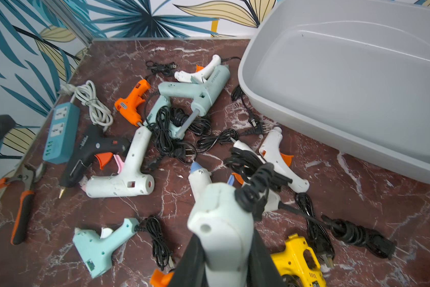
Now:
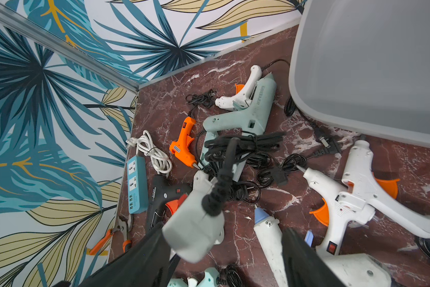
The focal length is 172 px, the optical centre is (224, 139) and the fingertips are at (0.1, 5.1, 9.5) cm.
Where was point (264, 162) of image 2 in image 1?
[206, 130]
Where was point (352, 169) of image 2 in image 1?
[267, 143]
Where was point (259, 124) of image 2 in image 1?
[209, 97]
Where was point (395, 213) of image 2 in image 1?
[286, 173]
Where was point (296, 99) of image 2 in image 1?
[241, 81]
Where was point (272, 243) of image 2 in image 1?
[201, 185]
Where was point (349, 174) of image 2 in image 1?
[264, 146]
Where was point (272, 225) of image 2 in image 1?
[204, 173]
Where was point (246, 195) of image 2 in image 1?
[183, 155]
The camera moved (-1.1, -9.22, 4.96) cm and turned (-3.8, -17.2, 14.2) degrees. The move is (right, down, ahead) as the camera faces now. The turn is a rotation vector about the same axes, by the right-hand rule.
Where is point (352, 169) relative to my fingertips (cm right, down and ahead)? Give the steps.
Same point in image 1: (267, 143)
Lens distortion: small
Without the rotation = (267, 143) rotated by (3.8, 17.2, -14.2) degrees = (326, 112)
Disparity in y = 112 - 169 = -57 px
Pixels from centre = 112 - 139 = -27 px
Depth = (focal length * move down - pixels from centre * move ahead) / disparity = (172 * (-9.22) - (-27) * 4.96) / (-57) = (-1585.84 - (-133.92)) / (-57) = -1451.92 / (-57) = 25.5 cm
Right of the camera: about 19.1 cm
Down from the camera: about 4.2 cm
Offset = (right, down, depth) - fingertips = (19.1, 4.2, 25.5) - (0.1, 5.1, 9.5) = (19.0, -0.9, 16.0) cm
If I closed now, would that point be between the fingertips? no
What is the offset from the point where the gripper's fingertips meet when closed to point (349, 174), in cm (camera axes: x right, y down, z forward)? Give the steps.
Same point in image 1: (264, 146)
Lens distortion: small
Without the rotation = (264, 146) rotated by (3.8, 17.2, -14.2) degrees = (323, 116)
Disparity in y = 116 - 174 = -58 px
Pixels from centre = 116 - 139 = -23 px
Depth = (focal length * move down - pixels from centre * move ahead) / disparity = (172 * (-9.22) - (-23) * 4.96) / (-58) = (-1585.84 - (-114.08)) / (-58) = -1471.76 / (-58) = 25.4 cm
Right of the camera: about 18.4 cm
Down from the camera: about 5.0 cm
Offset = (right, down, depth) - fingertips = (18.4, 5.0, 25.4) - (0.1, 5.1, 9.5) = (18.3, -0.1, 15.9) cm
If I closed now, would that point be between the fingertips? no
